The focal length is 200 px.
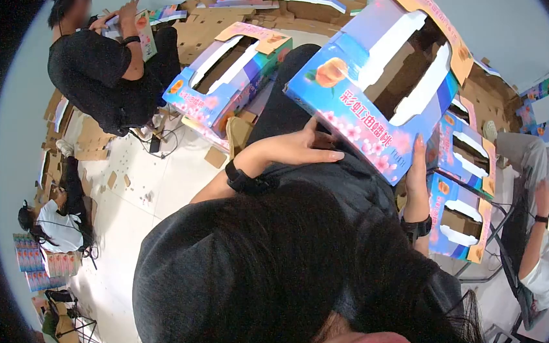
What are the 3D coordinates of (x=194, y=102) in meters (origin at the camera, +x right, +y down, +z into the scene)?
(-0.232, -0.197, 0.513)

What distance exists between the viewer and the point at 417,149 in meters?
0.276

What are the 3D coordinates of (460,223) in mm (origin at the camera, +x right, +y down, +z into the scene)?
(954, 264, 659)

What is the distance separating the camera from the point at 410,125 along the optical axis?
0.275 meters

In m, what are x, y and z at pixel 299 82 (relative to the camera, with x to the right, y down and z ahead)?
(0.033, -0.125, 0.257)

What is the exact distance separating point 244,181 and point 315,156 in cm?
12.2

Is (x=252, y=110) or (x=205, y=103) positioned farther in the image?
(x=252, y=110)

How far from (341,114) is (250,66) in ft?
1.241

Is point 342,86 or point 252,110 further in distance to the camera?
point 252,110

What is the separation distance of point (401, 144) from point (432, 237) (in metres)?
0.415

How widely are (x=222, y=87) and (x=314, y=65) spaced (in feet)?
1.127

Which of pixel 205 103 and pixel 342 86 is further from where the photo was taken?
pixel 205 103

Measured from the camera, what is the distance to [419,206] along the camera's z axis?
0.291 metres

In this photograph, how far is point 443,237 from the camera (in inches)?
17.36

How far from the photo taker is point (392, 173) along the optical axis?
11.74 inches

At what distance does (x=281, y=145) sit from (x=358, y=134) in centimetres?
12.2

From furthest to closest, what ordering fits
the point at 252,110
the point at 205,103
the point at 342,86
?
the point at 252,110 > the point at 205,103 > the point at 342,86

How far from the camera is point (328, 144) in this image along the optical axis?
1.287 feet

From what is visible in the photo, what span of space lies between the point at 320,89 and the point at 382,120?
0.360 ft

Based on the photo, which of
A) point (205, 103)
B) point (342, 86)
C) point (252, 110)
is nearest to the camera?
point (342, 86)

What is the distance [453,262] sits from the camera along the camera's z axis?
72.7 centimetres

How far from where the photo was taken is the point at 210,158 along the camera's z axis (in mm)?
986

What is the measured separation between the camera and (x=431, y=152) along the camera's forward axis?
0.551 metres
